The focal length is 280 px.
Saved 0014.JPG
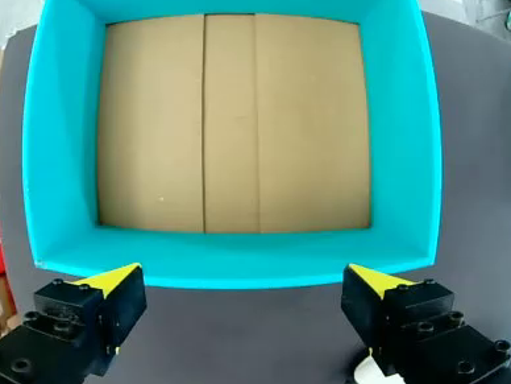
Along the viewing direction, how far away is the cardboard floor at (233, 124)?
The camera is 13 inches from the cardboard floor at (233, 124).
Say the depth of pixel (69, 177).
10 inches, roughly.
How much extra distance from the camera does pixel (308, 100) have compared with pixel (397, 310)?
I'd say 10 inches.
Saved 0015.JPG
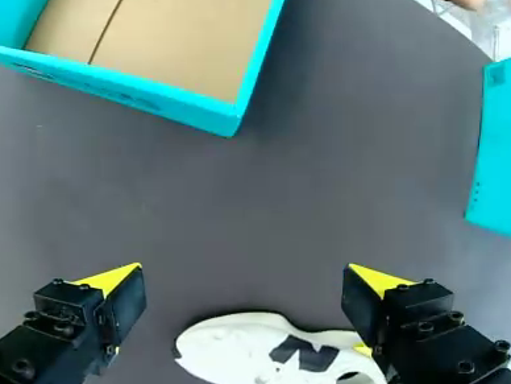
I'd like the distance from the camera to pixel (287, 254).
14 inches from the camera.
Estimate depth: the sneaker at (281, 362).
The camera is 12 inches from the sneaker at (281, 362).
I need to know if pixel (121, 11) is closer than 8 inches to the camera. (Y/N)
N
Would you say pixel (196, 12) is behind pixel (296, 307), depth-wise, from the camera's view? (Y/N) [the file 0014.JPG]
N
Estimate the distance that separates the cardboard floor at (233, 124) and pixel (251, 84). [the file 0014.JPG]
My estimate is 2 inches.
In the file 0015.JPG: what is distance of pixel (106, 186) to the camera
13 inches or so.
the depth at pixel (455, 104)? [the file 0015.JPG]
Its depth is about 14 inches.
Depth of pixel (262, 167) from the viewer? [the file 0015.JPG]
13 inches, roughly.
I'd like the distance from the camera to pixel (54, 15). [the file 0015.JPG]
It's 11 inches away.
